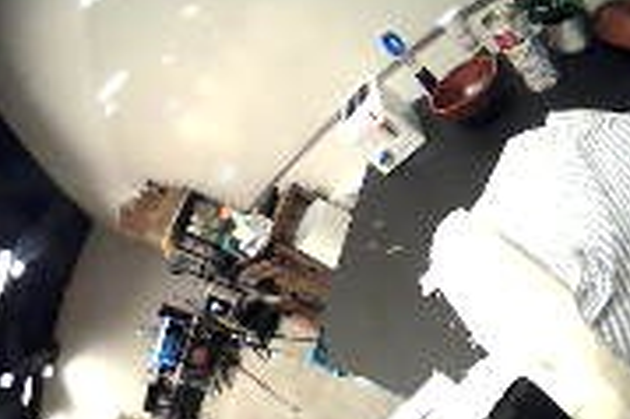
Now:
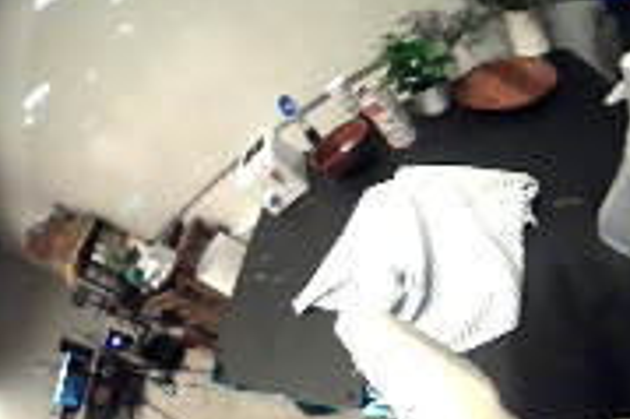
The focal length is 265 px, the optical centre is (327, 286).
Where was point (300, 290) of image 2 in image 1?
[426, 264]
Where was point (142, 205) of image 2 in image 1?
[235, 176]
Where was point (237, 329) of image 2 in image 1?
[348, 302]
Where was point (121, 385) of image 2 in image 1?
[217, 348]
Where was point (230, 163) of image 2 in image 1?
[330, 117]
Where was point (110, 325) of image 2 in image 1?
[209, 292]
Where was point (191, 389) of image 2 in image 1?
[287, 356]
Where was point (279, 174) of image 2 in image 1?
[391, 125]
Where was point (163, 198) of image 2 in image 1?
[256, 165]
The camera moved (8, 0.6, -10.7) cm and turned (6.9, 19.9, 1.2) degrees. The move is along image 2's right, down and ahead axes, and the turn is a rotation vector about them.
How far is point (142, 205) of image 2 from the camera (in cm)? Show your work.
In image 1: (235, 176)
Lens distortion: too large to triangulate
Estimated depth ≈ 155.3 cm
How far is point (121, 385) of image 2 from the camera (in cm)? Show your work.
In image 1: (217, 348)
Lens distortion: too large to triangulate
Estimated depth ≈ 349.6 cm
